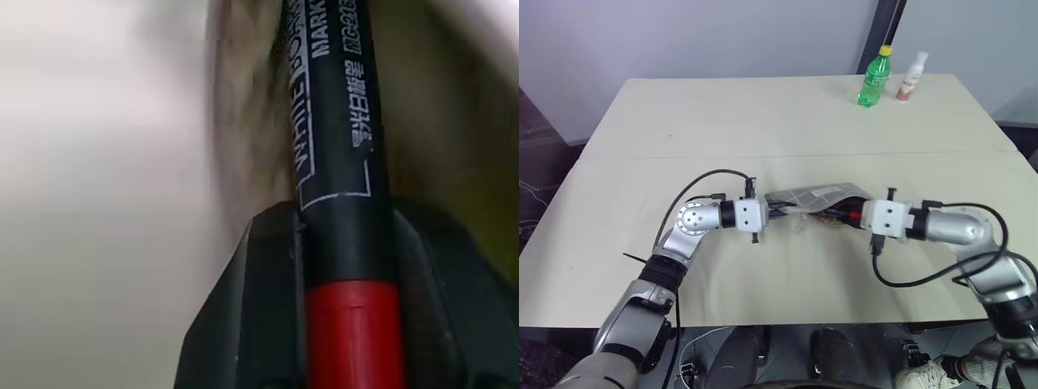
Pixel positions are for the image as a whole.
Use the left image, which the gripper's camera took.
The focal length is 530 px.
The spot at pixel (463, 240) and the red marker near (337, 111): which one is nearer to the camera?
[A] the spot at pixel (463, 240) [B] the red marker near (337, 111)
[A] the spot at pixel (463, 240)
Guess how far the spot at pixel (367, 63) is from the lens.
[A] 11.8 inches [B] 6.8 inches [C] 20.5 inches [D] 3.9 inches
[D] 3.9 inches
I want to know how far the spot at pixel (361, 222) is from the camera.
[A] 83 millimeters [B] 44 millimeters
[A] 83 millimeters
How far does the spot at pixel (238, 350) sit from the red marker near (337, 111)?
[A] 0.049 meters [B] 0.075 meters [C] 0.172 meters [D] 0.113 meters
[A] 0.049 meters
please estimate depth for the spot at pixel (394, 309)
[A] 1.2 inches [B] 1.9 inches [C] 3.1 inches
[C] 3.1 inches
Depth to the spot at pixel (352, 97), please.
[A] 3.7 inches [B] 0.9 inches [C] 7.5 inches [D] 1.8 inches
[A] 3.7 inches
